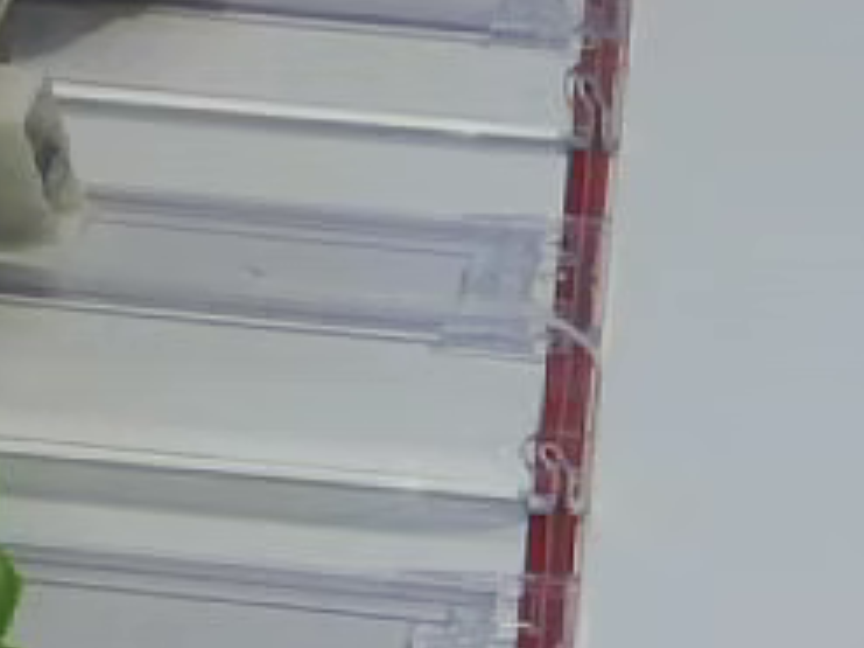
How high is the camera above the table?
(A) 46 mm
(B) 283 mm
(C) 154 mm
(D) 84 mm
(B)
